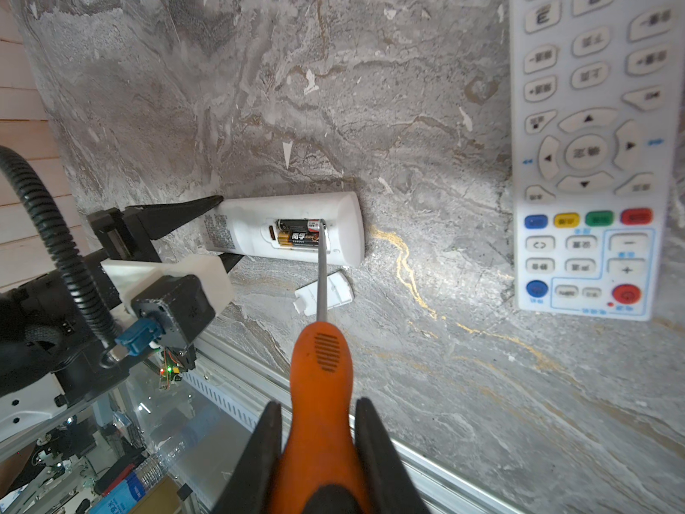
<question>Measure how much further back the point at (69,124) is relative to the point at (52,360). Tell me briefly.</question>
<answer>I'd say 24.0 cm.</answer>
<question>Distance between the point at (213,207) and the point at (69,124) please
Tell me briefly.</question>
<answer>I'd say 39.5 cm.</answer>
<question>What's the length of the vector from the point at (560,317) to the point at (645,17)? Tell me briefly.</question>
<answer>About 12.2 cm apart.</answer>
